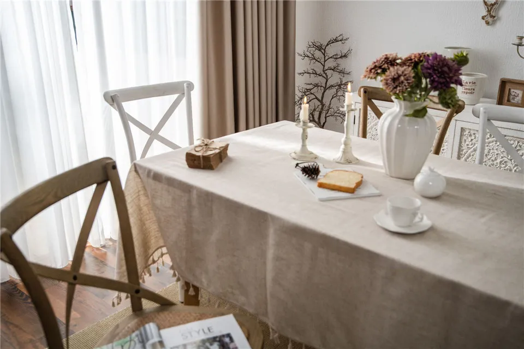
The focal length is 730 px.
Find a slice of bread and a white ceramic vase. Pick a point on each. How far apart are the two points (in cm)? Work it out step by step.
Slice of bread: at (341, 181), depth ≈ 205.4 cm
White ceramic vase: at (405, 138), depth ≈ 205.2 cm
Difference in the image plane ≈ 21.6 cm
Depth difference = 205.4 − 205.2 = 0.2 cm
Total distance = √(difference in the image plane² + depth difference²) = √(21.6² + 0.2²) = 21.6 cm
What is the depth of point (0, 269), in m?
2.797
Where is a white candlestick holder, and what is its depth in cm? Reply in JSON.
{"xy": [346, 140], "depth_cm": 226.5}
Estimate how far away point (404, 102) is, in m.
2.023
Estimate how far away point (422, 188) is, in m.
1.993
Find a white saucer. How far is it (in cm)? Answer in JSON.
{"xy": [401, 230], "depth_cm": 179.2}
